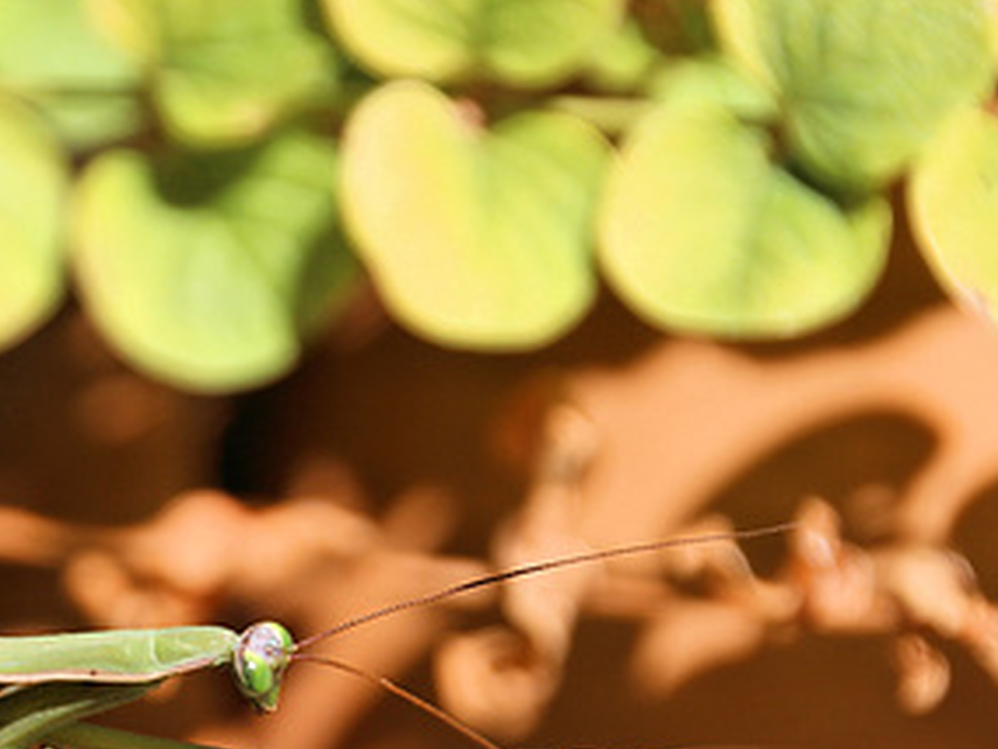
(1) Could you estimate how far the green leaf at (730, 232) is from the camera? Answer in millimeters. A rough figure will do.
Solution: 182 mm
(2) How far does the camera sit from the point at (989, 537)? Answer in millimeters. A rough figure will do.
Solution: 200 mm
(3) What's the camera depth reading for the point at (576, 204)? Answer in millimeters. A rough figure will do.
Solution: 188 mm
